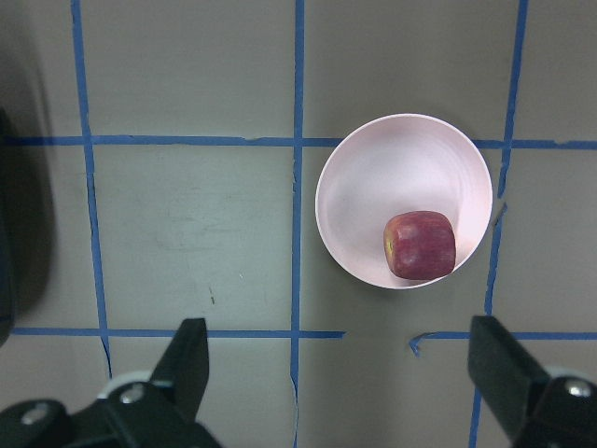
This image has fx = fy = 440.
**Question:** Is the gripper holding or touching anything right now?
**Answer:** No, the gripper's jaws are open and not holding anything.

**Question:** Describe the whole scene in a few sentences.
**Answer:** A pale pink plate with a dark red, blocky apple-like object on it sits on a grey surface marked with a grid of blue lines. Black gripper fingers reach in from the bottom corners, and a dark object is partly visible at the left edge.

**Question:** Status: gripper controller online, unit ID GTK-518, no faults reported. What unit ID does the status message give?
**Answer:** The unit ID is GTK-518.

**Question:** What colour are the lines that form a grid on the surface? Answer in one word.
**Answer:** Blue

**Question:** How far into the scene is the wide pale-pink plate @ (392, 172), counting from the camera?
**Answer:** It's about 0.50m away.

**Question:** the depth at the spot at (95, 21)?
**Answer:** 0.46m.

